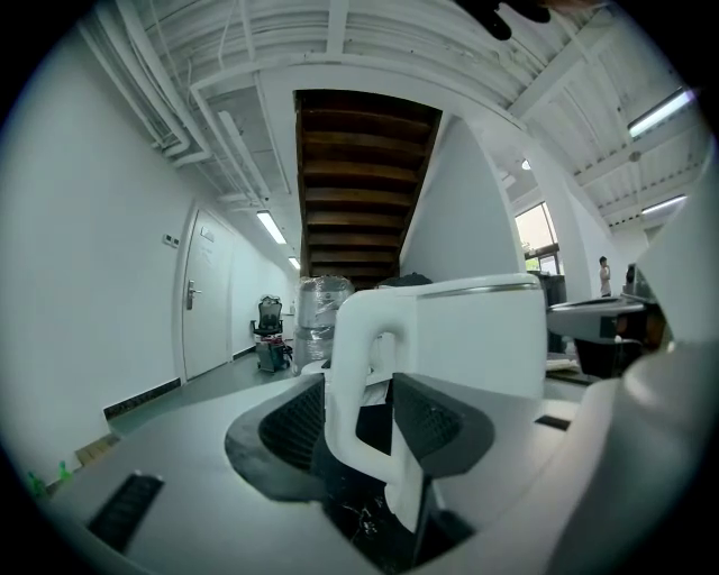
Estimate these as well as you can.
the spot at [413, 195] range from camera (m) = 1.72
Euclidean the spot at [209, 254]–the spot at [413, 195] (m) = 2.73
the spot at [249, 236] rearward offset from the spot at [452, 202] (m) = 1.66
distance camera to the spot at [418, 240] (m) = 2.04
